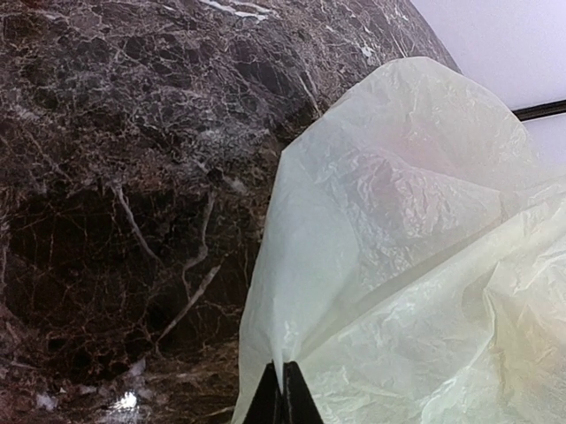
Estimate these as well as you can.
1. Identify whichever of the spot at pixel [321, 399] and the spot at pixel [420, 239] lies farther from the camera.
spot at pixel [420, 239]
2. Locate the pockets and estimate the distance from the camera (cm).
Can't see any pockets.
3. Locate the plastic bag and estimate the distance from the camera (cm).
[416, 246], 19.0 cm
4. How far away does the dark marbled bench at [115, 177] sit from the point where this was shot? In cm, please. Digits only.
11.1
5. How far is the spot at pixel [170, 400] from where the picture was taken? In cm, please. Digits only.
11.3
